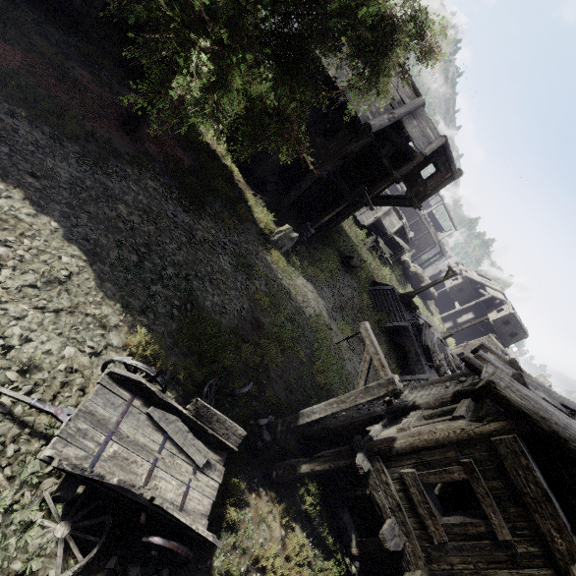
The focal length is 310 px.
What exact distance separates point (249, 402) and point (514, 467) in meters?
6.22

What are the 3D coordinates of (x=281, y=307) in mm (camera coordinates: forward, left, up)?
(13553, 263, -837)

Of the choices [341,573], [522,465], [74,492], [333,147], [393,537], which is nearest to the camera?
[74,492]

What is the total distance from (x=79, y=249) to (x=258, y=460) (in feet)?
22.1

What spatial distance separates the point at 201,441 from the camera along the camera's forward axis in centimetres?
620

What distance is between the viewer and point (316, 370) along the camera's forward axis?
41.8 feet

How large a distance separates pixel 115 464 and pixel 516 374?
8345 mm

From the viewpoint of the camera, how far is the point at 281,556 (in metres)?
6.86

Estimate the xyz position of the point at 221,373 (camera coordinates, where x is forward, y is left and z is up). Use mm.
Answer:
(8488, 1787, -2306)

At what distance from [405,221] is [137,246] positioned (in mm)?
36573

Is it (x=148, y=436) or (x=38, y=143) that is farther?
(x=38, y=143)

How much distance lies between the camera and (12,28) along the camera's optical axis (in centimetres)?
942

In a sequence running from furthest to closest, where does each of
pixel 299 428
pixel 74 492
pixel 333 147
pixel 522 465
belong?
1. pixel 333 147
2. pixel 299 428
3. pixel 522 465
4. pixel 74 492

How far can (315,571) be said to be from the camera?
7.75m

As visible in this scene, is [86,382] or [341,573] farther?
[341,573]

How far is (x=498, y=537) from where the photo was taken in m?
5.40

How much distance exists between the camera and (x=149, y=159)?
1165cm

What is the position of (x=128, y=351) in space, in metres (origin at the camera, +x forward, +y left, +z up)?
(6.87, 3.46, -1.38)

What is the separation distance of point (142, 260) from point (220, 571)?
725 cm

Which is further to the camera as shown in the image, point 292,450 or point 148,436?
point 292,450

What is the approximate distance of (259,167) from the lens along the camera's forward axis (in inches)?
689

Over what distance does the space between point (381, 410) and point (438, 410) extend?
5.79 feet

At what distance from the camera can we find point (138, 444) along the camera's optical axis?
17.0 feet
